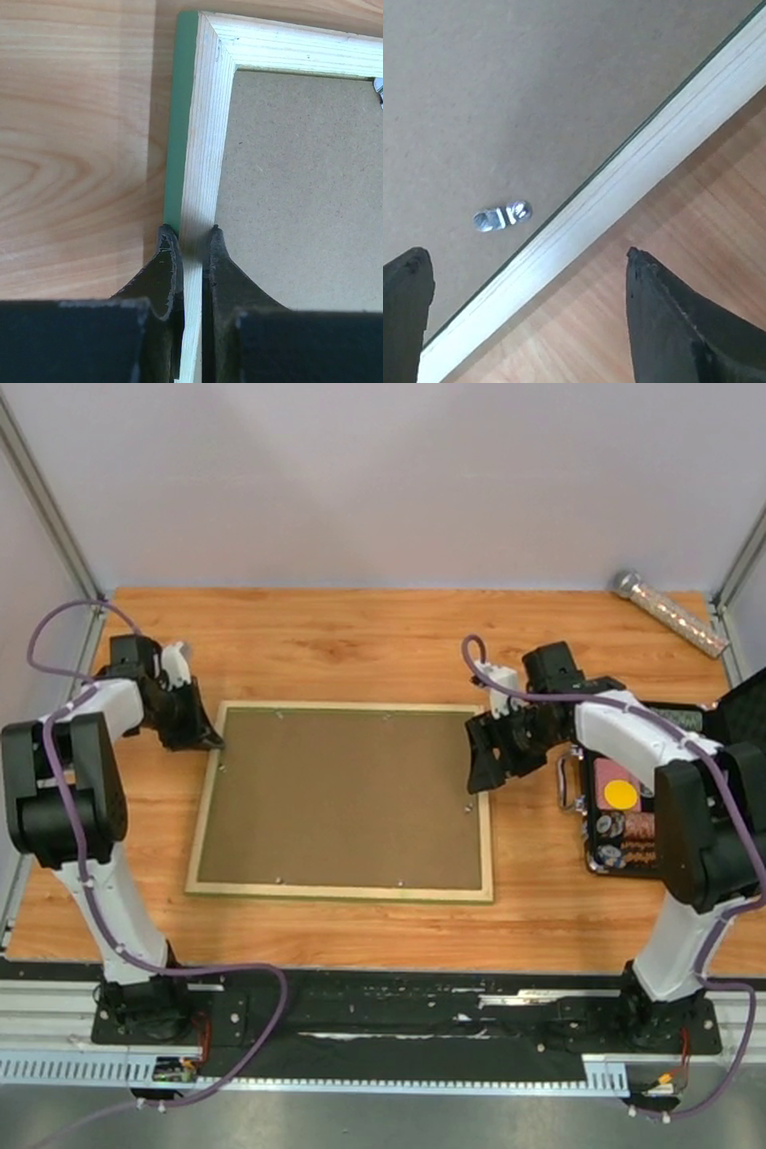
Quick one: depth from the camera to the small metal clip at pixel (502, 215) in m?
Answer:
0.194 m
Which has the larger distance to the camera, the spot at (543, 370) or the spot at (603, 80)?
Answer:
the spot at (543, 370)
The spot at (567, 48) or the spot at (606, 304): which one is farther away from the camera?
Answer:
the spot at (606, 304)
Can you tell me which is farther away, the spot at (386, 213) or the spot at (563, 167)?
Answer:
the spot at (386, 213)
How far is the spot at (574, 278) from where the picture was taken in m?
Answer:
0.202 m
